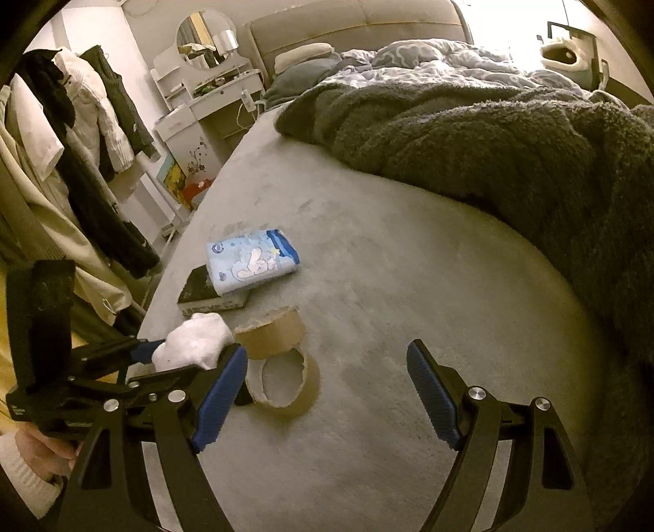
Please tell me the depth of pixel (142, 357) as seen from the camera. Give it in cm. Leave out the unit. 16.4
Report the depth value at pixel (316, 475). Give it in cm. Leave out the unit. 10.9
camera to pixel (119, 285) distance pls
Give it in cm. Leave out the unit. 59.5
